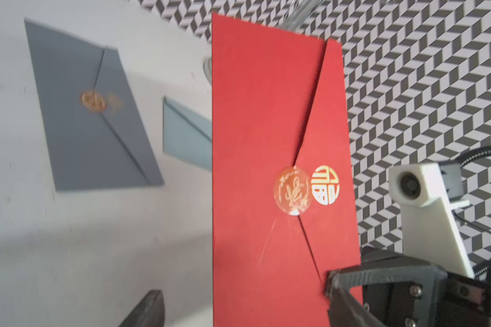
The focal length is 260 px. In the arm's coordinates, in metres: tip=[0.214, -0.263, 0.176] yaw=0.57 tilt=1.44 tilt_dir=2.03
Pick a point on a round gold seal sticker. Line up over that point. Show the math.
Round gold seal sticker: at (293, 193)
Where the gripper would land: below the picture
Offset right in the picture ≈ 0.049 m
Offset up in the picture ≈ 0.076 m
Picture right, in the arm's axes = (cos(yaw), sin(yaw)) = (cos(0.57), sin(0.57)) = (0.842, 0.540)
Picture up, in the arm's axes = (-sin(yaw), cos(yaw)) = (-0.540, 0.842)
Move = offset right × picture right + offset up × picture up = 0.049 × (0.842, 0.540) + 0.076 × (-0.540, 0.842) = (0.000, 0.090) m
Target = tip + move = (0.214, -0.263) + (0.000, 0.090) = (0.214, -0.173) m
Distance to move = √(0.000² + 0.090²) = 0.090 m
Lined up to begin with (within 0.02 m)? 0.090 ≥ 0.02, so no
